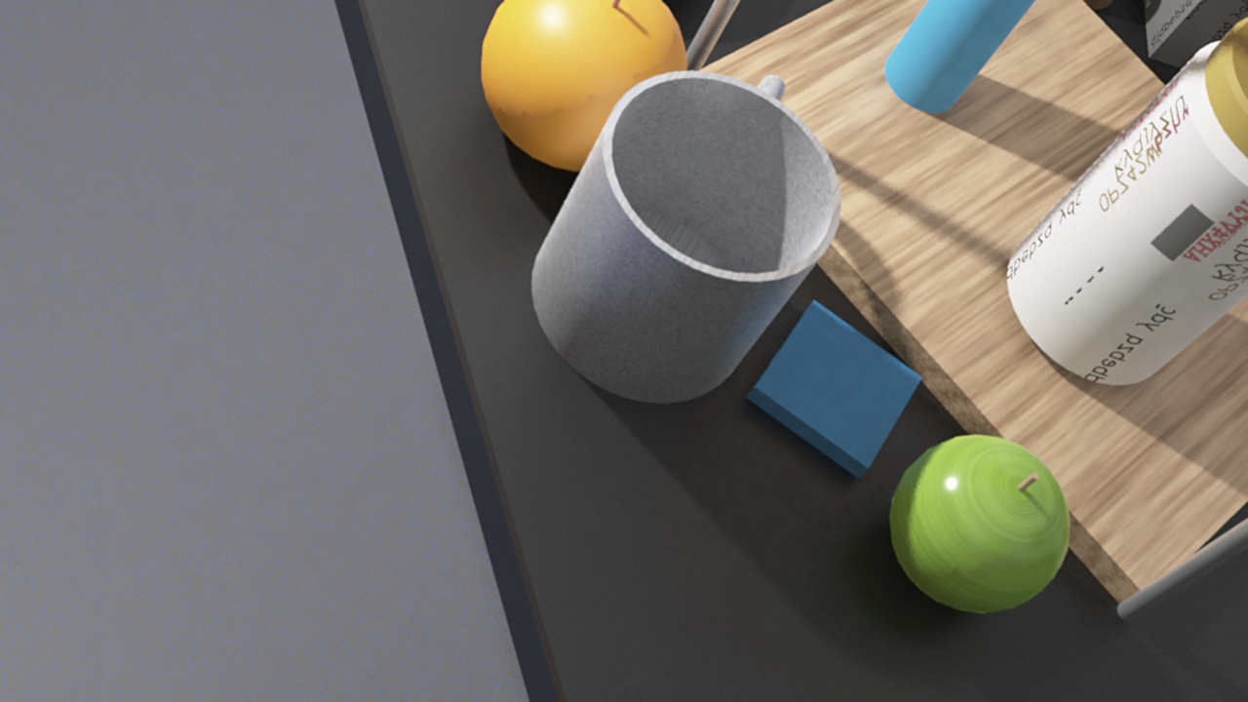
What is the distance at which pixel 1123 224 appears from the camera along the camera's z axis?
62.6cm

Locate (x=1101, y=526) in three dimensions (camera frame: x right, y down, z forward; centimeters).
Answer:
(18.4, 6.8, 65.4)

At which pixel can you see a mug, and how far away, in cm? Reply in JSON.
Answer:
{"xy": [705, 204], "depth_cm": 66.0}

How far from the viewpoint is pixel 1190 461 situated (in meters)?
0.686

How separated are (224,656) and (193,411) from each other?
0.721 ft

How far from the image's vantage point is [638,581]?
59.2cm

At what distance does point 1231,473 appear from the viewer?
27.17 inches

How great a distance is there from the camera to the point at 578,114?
0.622 m

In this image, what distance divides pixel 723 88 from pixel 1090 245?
155 millimetres

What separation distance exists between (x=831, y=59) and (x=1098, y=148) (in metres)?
0.132

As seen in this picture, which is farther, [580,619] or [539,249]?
[539,249]

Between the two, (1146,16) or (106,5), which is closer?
(1146,16)

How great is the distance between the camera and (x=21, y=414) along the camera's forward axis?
1389 millimetres

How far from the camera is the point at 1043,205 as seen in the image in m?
0.733

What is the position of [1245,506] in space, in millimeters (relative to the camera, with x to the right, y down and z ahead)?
(258, 65, 703)

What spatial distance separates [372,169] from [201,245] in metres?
0.191

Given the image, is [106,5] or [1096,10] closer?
[1096,10]

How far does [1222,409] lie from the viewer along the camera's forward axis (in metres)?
0.706
